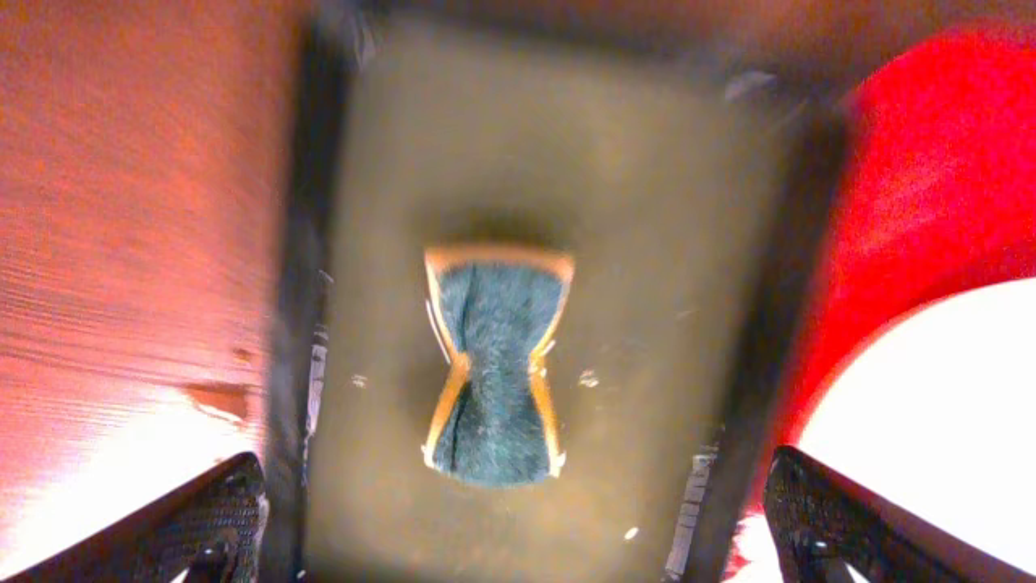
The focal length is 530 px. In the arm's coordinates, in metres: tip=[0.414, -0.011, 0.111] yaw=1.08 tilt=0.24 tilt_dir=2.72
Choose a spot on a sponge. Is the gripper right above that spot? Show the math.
Sponge: pixel (497, 285)
Spot straight below the gripper: (522, 326)
Error right in the picture ≈ -0.009 m
Error up in the picture ≈ 0.015 m
Picture right, in the arm's axes = (cos(yaw), sin(yaw)) = (cos(1.08), sin(1.08)) = (0.471, 0.882)
Picture up, in the arm's axes = (-sin(yaw), cos(yaw)) = (-0.882, 0.471)
Move = error right · picture right + error up · picture up = -0.009 · (0.471, 0.882) + 0.015 · (-0.882, 0.471) = (-0.017, -0.001) m
Target = tip + move = (0.414, -0.011) + (-0.017, -0.001) = (0.397, -0.012) m
Distance to move = √((-0.017)² + (-0.001)²) = 0.017 m
Lined up (within 0.02 m)? 0.017 < 0.02, so yes
